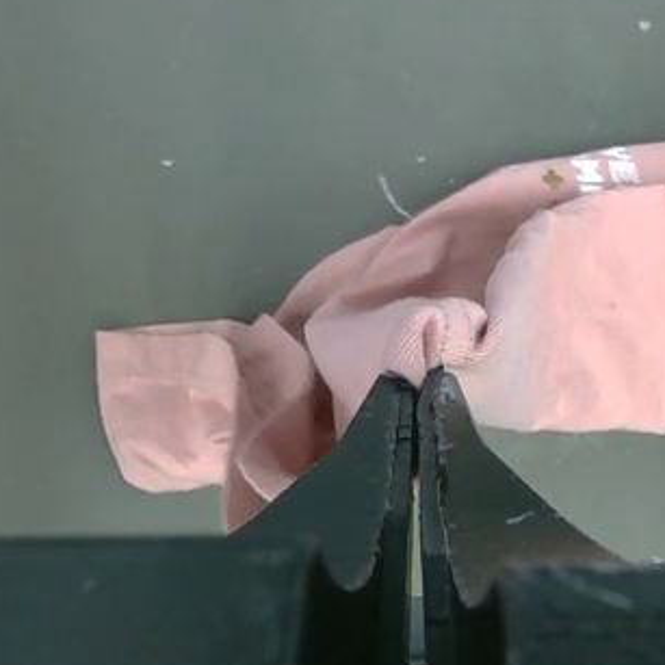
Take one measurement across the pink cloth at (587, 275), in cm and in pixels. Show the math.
Actual size ≈ 13.8 cm
Endpoints: (570, 159), (611, 427)
Size in the image = √((611 − 570)² + (427 − 159)²) = 271 px
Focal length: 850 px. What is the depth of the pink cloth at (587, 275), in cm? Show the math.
Distance = focal length × actual size ÷ size in the image = 850 × 13.8 ÷ 271 = 43.3 cm
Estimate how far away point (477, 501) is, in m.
0.088
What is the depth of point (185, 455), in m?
0.395
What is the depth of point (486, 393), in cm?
39.5
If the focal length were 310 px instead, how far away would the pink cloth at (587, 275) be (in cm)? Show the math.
Distance = focal length × actual size ÷ size in the image = 310 × 13.8 ÷ 271 = 15.8 cm
